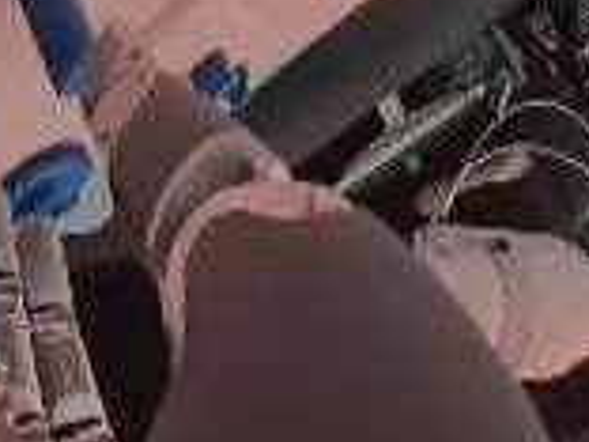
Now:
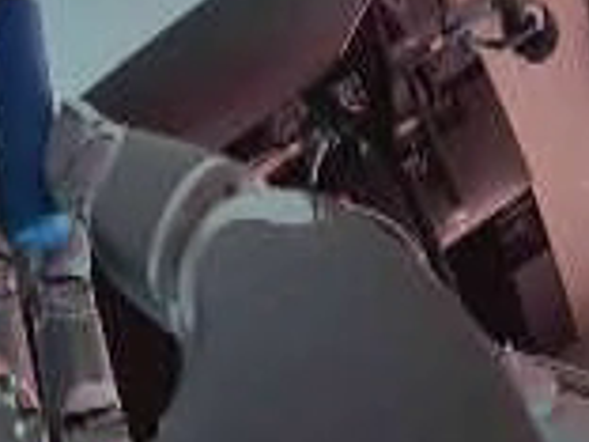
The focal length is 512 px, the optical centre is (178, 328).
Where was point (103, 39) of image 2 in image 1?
out of view
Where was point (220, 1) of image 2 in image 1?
out of view
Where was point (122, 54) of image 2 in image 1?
out of view
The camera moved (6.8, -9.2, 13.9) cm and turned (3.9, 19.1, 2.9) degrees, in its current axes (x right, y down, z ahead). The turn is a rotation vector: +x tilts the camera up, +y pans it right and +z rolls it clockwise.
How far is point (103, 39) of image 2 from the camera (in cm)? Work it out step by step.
Match in image 1: out of view, so can't triangulate
Depth ≈ 18.5 cm
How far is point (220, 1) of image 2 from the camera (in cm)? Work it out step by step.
Match in image 1: out of view, so can't triangulate
Depth ≈ 22.5 cm
